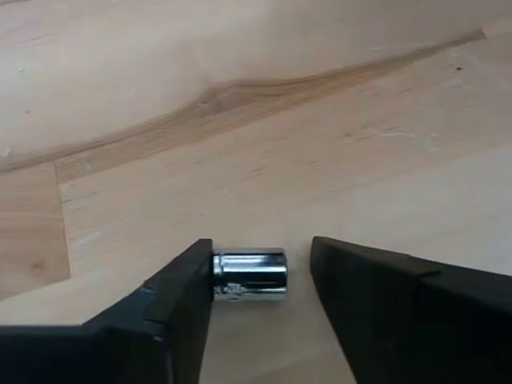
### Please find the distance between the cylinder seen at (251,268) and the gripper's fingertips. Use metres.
It measures 0.011 metres.

